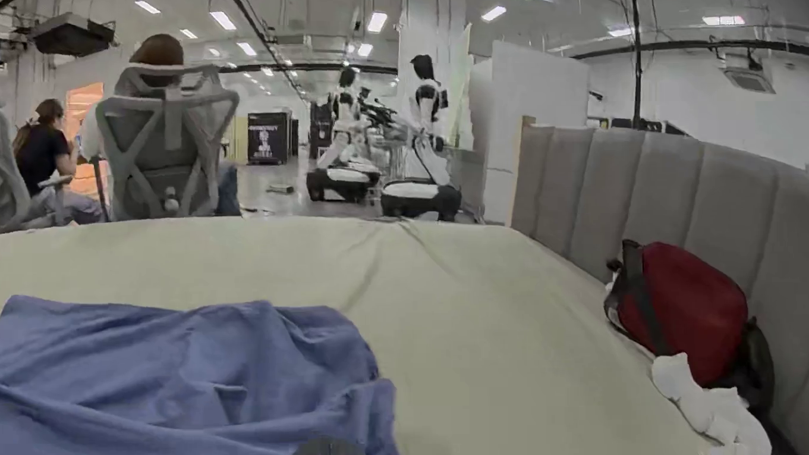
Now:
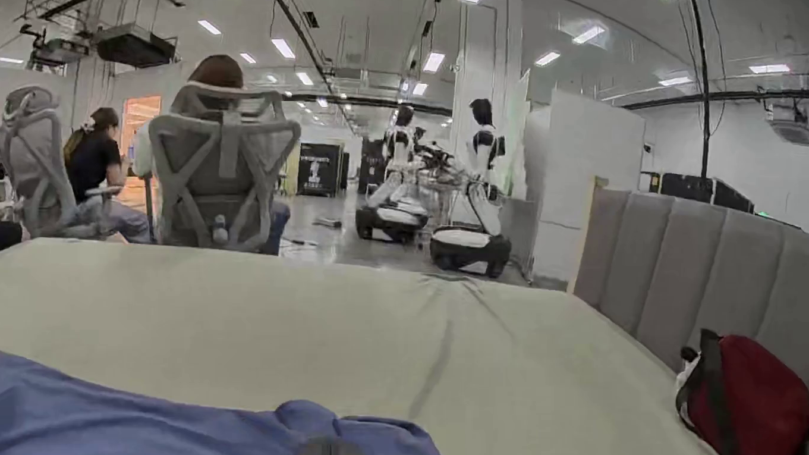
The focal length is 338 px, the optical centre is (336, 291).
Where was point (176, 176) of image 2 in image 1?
[125, 154]
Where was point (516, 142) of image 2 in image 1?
[460, 95]
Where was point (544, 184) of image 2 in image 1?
[490, 134]
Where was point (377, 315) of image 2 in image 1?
[314, 254]
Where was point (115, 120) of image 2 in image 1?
[59, 111]
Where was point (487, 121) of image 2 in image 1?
[428, 75]
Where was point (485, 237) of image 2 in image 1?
[434, 187]
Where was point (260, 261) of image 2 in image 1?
[209, 223]
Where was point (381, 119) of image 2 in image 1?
[329, 83]
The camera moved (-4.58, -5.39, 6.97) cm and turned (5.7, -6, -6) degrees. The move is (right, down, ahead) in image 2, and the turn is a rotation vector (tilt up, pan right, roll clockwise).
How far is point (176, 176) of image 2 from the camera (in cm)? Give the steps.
In image 1: (125, 154)
Lens distortion: too large to triangulate
Estimated depth ≈ 105.4 cm
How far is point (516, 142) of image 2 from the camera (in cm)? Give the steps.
In image 1: (460, 95)
Lens distortion: too large to triangulate
Estimated depth ≈ 299.6 cm
